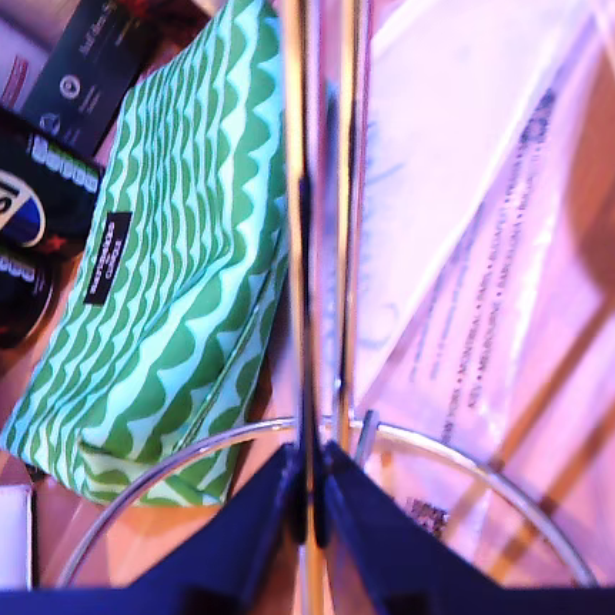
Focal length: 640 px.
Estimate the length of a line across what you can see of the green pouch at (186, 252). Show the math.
True span ≈ 20.3 cm
Edge pixels: (96, 499), (274, 14)
Apparent span = √((274 − 96)² + (499 − 14)²) = 517 px
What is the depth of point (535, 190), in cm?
21.4
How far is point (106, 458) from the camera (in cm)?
22.9
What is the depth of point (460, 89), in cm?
24.6
